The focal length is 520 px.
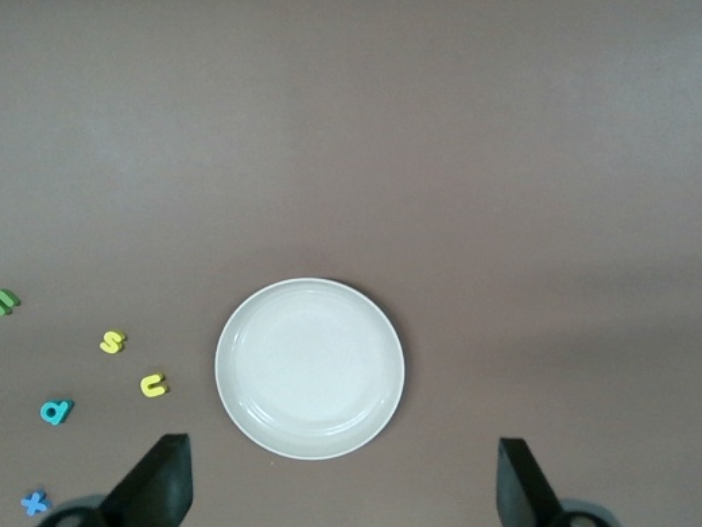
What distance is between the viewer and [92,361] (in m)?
0.593

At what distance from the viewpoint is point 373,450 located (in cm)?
58.1

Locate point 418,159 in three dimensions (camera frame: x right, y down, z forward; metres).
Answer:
(0.069, -0.106, 0.528)

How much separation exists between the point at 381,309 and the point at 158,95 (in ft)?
1.043

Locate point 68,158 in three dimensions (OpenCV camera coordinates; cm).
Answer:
(-29.4, -11.0, 55.8)

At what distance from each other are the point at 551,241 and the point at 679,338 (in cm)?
17.5

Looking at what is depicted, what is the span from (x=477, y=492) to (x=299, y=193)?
38.4 centimetres

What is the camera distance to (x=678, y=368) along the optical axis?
1.760 ft

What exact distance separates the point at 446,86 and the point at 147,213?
33.6 centimetres

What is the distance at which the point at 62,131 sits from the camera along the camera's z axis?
0.554 metres

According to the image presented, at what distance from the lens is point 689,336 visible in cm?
53.0

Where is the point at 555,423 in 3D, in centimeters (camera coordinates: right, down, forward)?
(22.4, 17.6, 55.7)

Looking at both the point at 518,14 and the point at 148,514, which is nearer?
the point at 148,514

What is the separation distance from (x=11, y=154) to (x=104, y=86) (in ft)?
0.408

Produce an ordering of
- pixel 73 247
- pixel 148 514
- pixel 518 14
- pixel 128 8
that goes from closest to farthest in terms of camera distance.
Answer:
pixel 148 514 < pixel 518 14 < pixel 128 8 < pixel 73 247

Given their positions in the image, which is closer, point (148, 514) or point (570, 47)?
point (148, 514)

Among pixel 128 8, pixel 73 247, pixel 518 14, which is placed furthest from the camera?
pixel 73 247

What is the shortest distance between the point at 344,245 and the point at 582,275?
9.90 inches

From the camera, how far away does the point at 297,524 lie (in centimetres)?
60.3

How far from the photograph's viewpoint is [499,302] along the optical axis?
1.781 feet

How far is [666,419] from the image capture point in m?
0.546

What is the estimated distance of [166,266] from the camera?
56.8 cm

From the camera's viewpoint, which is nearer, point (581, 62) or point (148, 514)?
point (148, 514)
